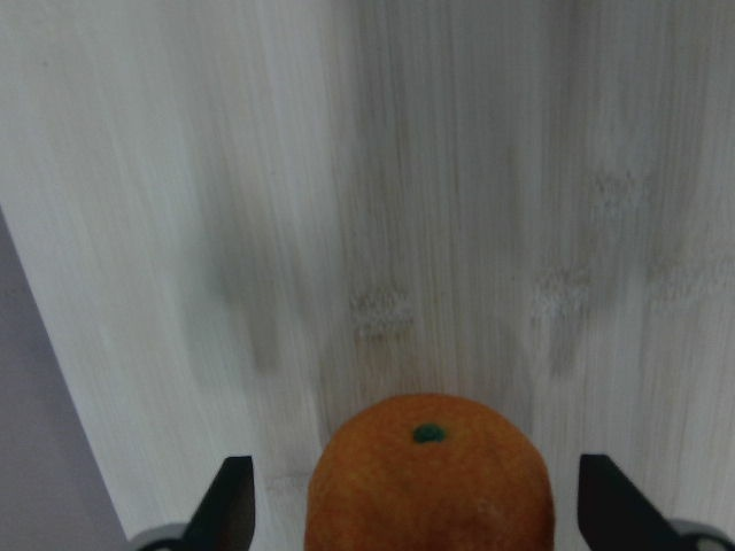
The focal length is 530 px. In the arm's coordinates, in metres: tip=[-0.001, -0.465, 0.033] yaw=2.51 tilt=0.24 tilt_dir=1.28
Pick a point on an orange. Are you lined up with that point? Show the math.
Orange: pixel (425, 471)
Where the gripper would land: (400, 420)
Gap right in the picture ≈ 0.000 m
Gap up in the picture ≈ 0.016 m, ignoring height (the point only appears below the landing spot because of the viewpoint)
Picture right, in the arm's axes = (cos(yaw), sin(yaw)) = (cos(2.51), sin(2.51)) = (-0.807, 0.590)
Picture up, in the arm's axes = (-sin(yaw), cos(yaw)) = (-0.590, -0.807)
Move = gap right × picture right + gap up × picture up = 0.000 × (-0.807, 0.590) + 0.016 × (-0.590, -0.807) = (-0.009, -0.013) m
Goal = tip + move = (-0.001, -0.465) + (-0.009, -0.013) = (-0.010, -0.478) m
Distance to move = √((-0.009)² + (-0.013)²) = 0.016 m
Lined up (within 0.02 m)? 0.016 < 0.02, so yes
